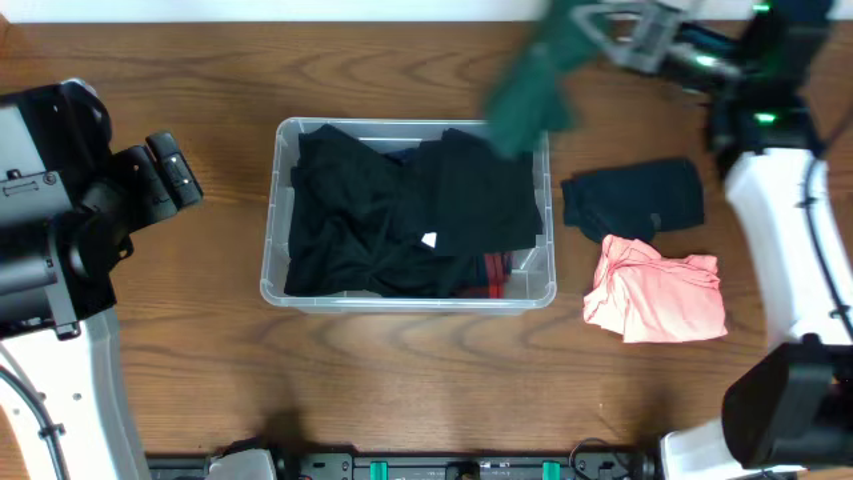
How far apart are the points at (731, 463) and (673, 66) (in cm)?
36.6
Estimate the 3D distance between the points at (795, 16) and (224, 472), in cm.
67.1
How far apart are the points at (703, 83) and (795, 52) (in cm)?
9.1
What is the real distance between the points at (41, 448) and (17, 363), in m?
0.050
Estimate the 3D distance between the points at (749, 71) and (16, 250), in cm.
56.2
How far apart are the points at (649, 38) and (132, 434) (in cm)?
56.2
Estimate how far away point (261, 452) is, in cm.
67.5
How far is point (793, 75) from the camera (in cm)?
52.4
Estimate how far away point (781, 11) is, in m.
0.491
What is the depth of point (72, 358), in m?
0.341
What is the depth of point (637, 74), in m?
0.576
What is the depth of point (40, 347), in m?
0.339
